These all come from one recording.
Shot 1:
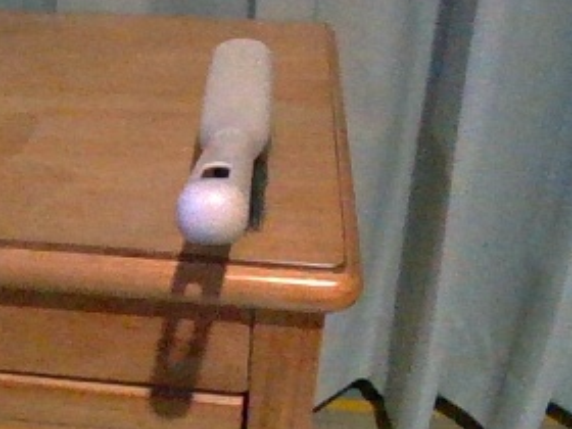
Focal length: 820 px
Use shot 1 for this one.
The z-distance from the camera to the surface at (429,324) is 0.874 m.
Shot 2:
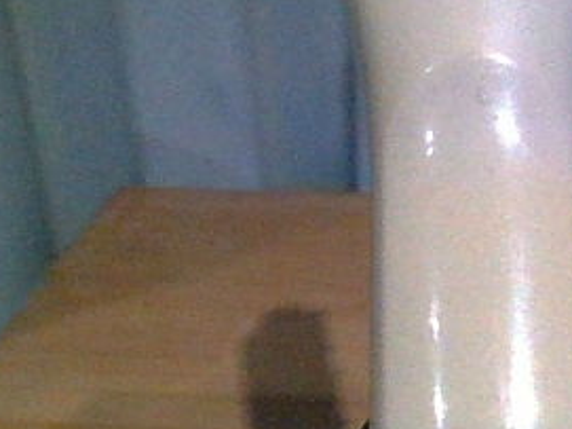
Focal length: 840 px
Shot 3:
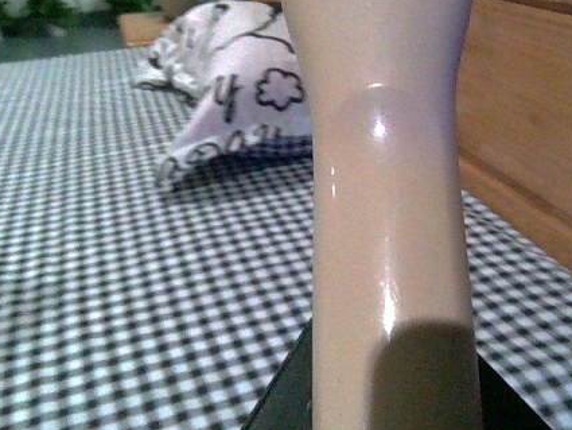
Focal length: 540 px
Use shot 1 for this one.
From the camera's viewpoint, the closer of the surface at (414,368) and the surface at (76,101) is the surface at (76,101).
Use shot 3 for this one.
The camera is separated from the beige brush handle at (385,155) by 0.080 m.
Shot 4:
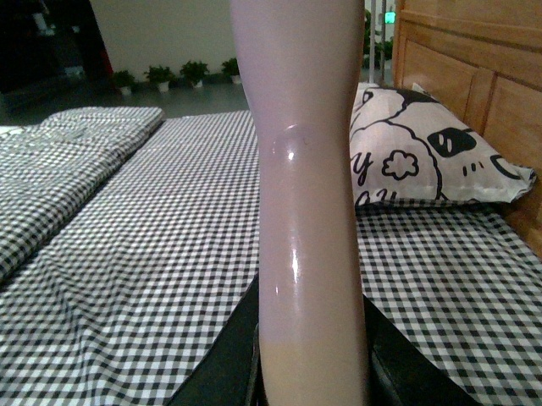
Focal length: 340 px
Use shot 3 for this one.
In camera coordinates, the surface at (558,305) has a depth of 0.504 m.
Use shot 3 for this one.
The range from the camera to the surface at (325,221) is 0.082 m.
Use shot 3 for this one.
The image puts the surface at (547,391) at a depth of 0.411 m.
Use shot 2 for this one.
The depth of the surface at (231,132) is 0.727 m.
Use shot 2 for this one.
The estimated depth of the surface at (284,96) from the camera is 0.708 m.
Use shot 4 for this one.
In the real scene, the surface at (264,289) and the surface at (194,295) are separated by 0.550 m, point to point.
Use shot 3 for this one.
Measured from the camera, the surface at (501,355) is 0.449 m away.
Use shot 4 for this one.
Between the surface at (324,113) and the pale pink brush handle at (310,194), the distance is 0.023 m.
